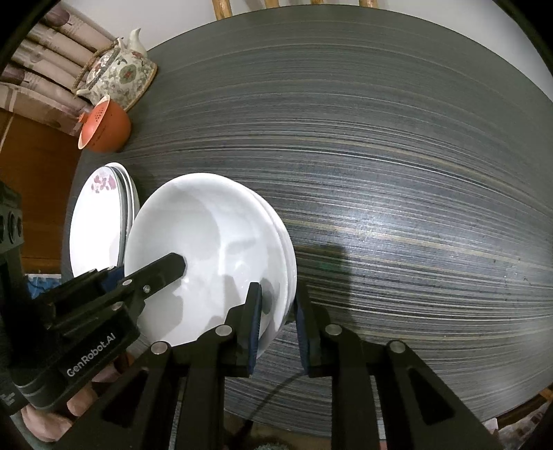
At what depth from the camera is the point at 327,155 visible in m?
0.16

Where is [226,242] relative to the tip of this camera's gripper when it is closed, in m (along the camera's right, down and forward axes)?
(-0.033, -0.031, 0.004)

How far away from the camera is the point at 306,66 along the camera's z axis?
0.17 meters

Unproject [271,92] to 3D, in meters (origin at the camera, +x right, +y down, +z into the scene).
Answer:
(-0.005, -0.138, 0.177)

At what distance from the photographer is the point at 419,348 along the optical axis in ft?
0.39

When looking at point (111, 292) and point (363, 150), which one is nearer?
point (111, 292)

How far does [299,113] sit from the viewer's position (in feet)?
0.55

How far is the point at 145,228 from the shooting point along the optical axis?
0.380ft

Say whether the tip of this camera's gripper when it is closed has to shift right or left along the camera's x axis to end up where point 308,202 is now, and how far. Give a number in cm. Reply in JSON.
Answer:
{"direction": "right", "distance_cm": 2.2}

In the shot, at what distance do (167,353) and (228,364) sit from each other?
2.2 cm

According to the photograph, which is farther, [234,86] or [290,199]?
[234,86]

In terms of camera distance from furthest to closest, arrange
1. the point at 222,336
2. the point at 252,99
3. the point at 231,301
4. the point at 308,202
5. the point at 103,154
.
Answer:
the point at 103,154 > the point at 252,99 > the point at 308,202 > the point at 231,301 > the point at 222,336

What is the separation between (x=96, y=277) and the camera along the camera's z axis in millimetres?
110

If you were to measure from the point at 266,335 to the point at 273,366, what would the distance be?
0.08 meters

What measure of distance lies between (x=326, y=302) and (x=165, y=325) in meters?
0.11

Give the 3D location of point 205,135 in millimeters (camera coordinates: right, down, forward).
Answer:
(-72, -98, 191)

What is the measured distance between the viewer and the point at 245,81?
18.9 centimetres

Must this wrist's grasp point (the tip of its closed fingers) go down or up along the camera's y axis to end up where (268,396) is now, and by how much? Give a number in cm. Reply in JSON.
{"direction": "down", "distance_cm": 10.6}

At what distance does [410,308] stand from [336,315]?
0.186 feet

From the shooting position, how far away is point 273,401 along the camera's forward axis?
0.14m

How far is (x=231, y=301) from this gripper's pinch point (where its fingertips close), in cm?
3.2

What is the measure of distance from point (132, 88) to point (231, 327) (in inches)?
14.41

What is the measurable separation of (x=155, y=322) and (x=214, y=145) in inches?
6.29

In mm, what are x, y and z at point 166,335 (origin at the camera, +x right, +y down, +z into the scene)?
(-71, 66, 112)

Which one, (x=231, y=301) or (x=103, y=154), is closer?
(x=231, y=301)

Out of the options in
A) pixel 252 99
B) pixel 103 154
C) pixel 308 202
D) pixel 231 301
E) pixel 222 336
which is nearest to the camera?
pixel 222 336

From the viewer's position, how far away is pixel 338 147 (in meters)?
0.15
